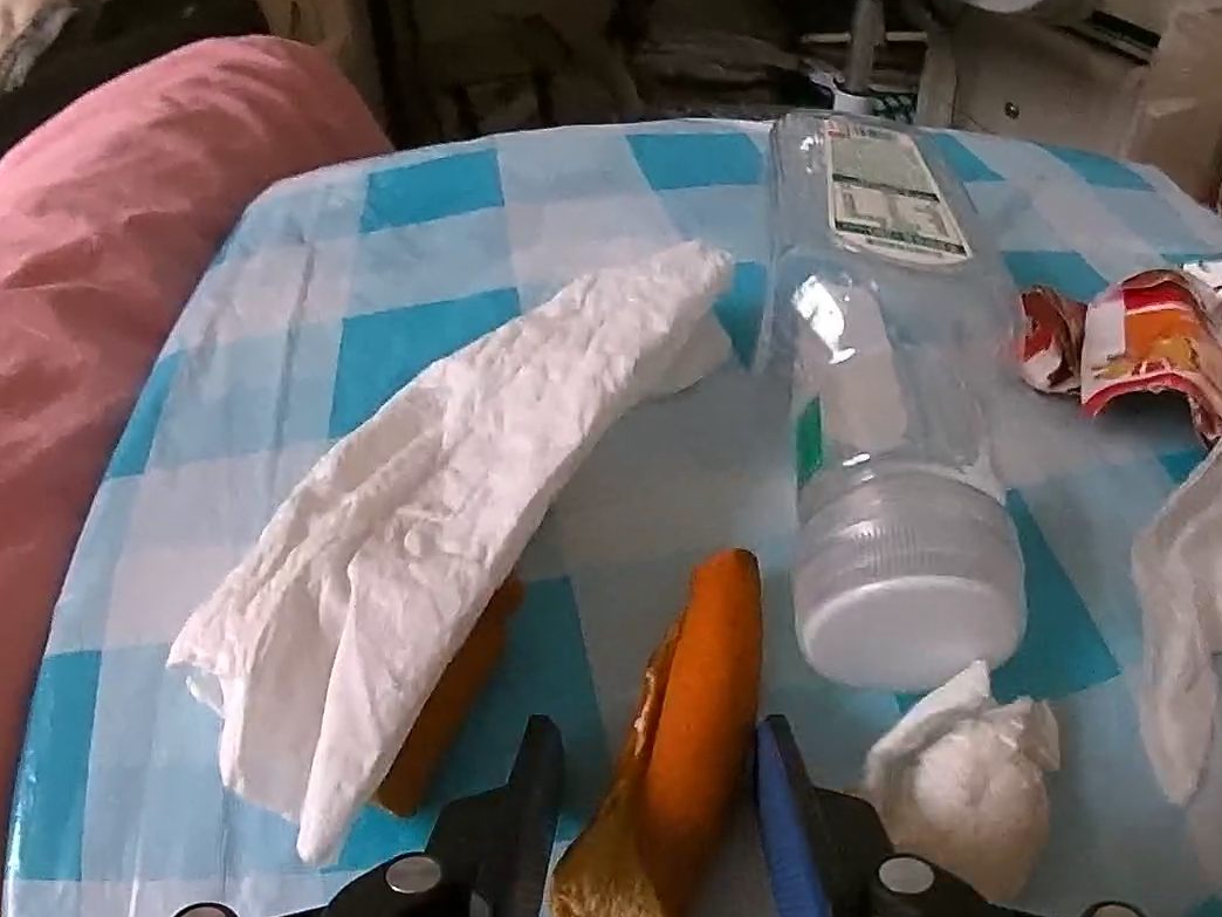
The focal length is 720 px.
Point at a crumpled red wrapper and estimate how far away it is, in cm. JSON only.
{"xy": [1160, 335], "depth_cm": 16.7}
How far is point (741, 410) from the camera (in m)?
0.179
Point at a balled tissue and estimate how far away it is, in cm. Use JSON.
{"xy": [967, 792], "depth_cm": 10.6}
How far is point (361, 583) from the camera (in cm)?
11.2
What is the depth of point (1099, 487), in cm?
16.6
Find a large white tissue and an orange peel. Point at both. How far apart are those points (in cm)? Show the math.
Large white tissue: at (446, 511), depth: about 12.4 cm
Orange peel: at (692, 745), depth: about 11.2 cm
Difference across the image: about 5.7 cm
Depth difference = 12.4 - 11.2 = 1.2 cm
Straight-line distance = sqrt(difference across the image^2 + depth difference^2) = sqrt(5.7^2 + 1.2^2) = 5.8 cm
